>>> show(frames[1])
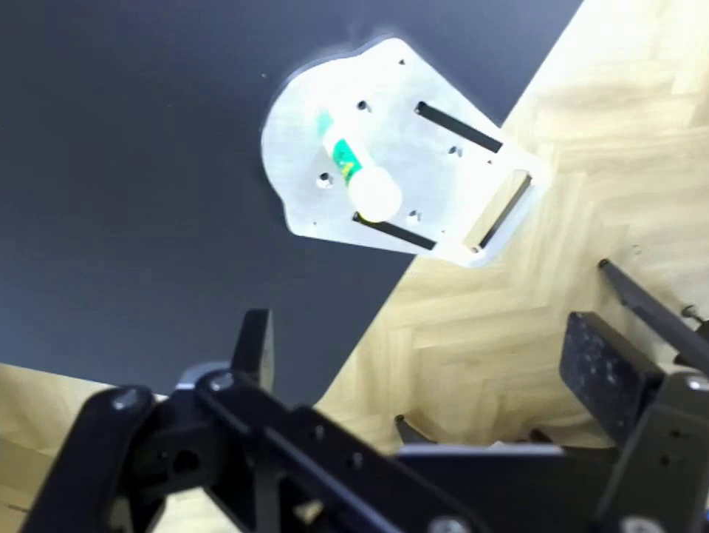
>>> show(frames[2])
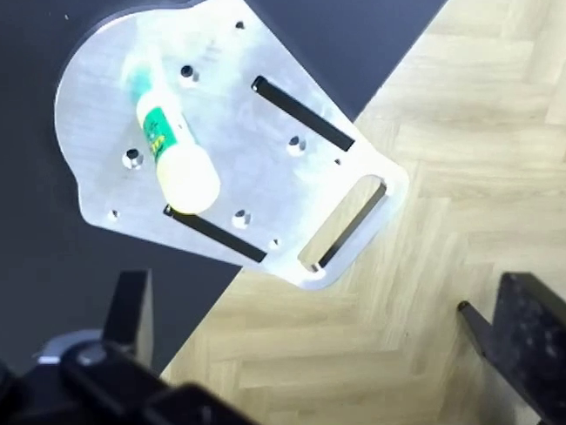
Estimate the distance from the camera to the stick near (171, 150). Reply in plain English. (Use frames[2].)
361 millimetres from the camera.
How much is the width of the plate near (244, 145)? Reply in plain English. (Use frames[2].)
Approximately 177 millimetres.
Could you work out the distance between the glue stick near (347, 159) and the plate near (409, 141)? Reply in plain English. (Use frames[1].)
I'd say 93 millimetres.
